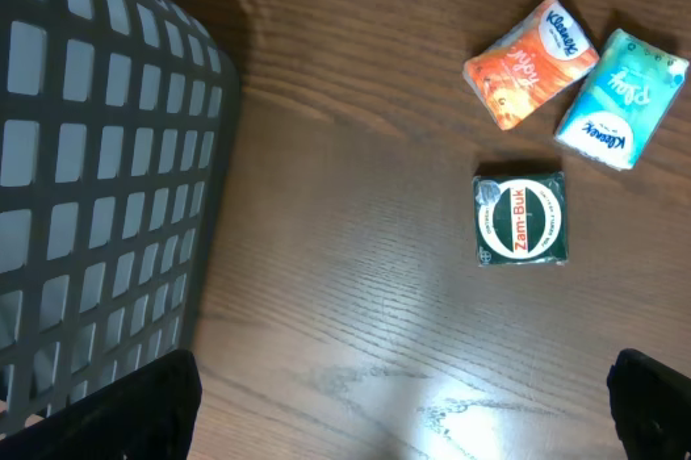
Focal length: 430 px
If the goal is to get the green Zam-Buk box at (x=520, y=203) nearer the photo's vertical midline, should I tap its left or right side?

right

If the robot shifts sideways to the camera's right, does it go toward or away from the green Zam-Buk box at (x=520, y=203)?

toward

